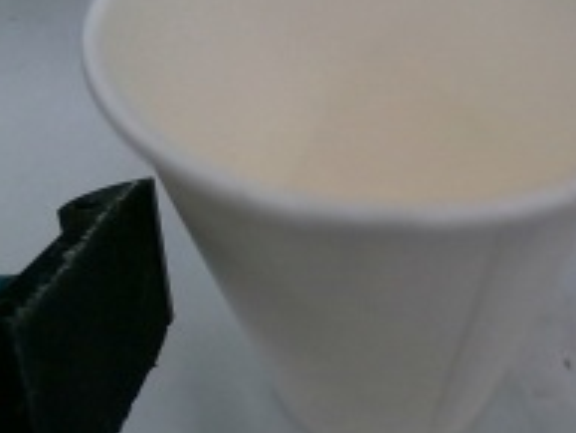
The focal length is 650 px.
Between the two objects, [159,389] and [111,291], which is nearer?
[111,291]

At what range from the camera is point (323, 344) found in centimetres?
9.1

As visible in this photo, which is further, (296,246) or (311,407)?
(311,407)

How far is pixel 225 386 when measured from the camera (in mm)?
147

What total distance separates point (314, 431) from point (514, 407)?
0.145 feet

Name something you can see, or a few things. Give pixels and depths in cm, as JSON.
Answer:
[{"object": "cup", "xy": [392, 162], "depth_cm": 12.5}]

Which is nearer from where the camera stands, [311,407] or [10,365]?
[10,365]

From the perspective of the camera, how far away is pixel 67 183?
19.6 cm

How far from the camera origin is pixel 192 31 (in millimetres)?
104

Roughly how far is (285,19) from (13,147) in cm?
12.6

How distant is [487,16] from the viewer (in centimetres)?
10.9

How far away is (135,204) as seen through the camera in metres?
0.097

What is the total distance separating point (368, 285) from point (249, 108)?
1.98 inches

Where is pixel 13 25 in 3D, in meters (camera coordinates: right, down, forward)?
(-0.098, -0.069, 0.253)

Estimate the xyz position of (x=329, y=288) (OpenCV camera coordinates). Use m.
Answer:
(0.005, 0.008, 0.076)

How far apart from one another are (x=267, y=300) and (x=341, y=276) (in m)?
0.018

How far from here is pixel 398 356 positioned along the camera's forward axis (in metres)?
0.090

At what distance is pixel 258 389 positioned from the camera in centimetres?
14.6
